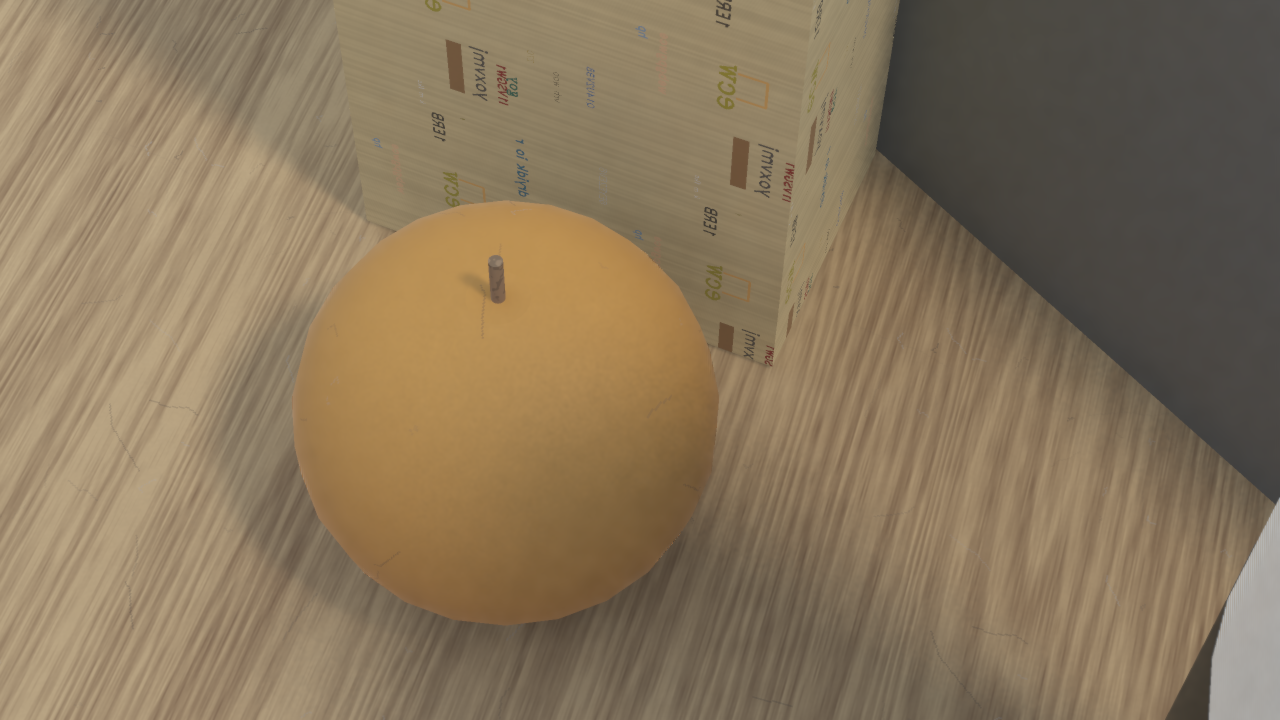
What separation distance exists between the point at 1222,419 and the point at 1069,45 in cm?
8.1

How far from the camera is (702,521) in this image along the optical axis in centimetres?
41.1

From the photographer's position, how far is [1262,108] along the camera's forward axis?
357mm

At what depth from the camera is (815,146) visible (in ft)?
1.282

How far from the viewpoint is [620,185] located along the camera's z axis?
15.91 inches

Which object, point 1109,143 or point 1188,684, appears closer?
point 1188,684

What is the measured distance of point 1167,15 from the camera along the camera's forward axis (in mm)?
363

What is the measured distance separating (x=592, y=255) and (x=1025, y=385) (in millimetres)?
111

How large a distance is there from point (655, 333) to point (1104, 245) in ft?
0.345

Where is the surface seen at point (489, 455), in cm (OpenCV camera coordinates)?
(-2.5, 1.6, 34.6)

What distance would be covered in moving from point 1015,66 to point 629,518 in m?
0.122

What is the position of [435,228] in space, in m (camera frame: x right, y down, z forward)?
(-0.036, -0.023, 0.369)

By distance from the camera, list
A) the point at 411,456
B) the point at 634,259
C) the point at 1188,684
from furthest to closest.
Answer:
the point at 634,259 → the point at 411,456 → the point at 1188,684

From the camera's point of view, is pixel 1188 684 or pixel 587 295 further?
pixel 587 295

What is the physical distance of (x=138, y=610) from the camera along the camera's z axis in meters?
0.399

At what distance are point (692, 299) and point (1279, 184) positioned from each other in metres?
0.118

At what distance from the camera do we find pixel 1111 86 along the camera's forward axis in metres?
0.386

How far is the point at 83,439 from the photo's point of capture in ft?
1.379

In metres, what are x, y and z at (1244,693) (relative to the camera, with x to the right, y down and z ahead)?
(0.059, 0.033, 0.207)

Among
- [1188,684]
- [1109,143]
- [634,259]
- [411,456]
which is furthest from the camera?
[1109,143]

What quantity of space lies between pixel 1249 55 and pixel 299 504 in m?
0.195

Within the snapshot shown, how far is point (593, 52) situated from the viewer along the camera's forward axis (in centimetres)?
37.7

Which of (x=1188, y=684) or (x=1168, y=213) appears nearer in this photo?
(x=1188, y=684)
